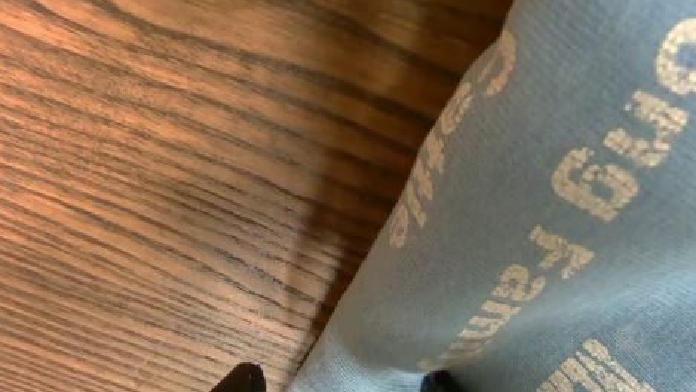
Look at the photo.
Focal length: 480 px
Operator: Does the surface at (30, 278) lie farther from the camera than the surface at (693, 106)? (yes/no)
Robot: Yes.
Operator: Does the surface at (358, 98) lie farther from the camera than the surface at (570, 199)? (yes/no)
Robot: Yes.
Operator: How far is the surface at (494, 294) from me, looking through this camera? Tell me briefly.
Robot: Depth: 7.9 centimetres.
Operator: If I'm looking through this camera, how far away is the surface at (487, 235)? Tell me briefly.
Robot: Its depth is about 7.6 centimetres.
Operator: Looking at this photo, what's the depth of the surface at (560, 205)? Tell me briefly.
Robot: 7.2 centimetres from the camera.
